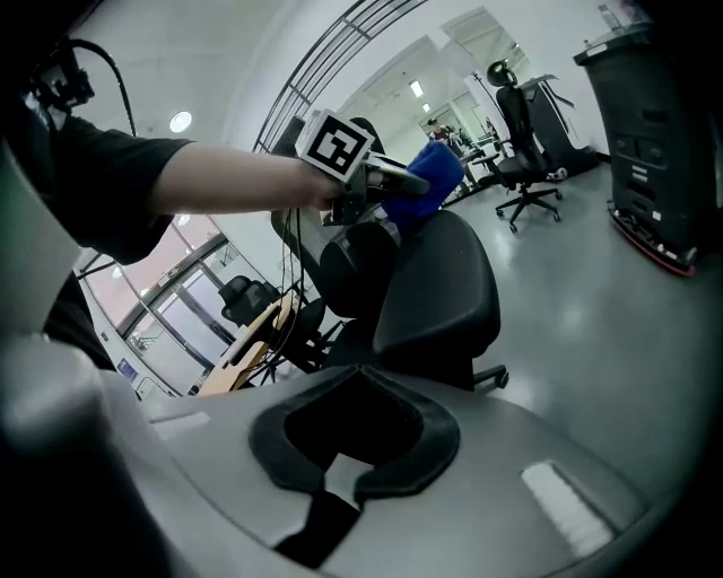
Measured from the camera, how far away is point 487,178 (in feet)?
3.673

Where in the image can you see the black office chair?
[435, 287]

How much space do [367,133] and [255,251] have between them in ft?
16.218

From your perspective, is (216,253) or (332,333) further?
(216,253)

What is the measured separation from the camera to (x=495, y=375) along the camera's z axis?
22.18 inches

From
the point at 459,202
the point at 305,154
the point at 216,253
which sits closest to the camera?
the point at 305,154

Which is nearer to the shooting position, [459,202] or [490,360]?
[490,360]

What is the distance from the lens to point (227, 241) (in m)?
3.773

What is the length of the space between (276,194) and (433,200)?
242 mm

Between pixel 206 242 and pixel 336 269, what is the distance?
16.062 ft

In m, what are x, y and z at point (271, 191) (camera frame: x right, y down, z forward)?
(-0.109, -0.110, 0.178)

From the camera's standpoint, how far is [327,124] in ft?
0.457

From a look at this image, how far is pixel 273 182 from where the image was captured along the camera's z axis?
17.3 centimetres

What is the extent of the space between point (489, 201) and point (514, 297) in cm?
162.1

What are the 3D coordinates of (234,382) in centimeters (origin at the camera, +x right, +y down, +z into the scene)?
(-46.1, 36.3, 47.7)

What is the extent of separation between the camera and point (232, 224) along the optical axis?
3.761 meters

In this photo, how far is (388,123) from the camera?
12.634ft

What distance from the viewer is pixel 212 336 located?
312.6 centimetres
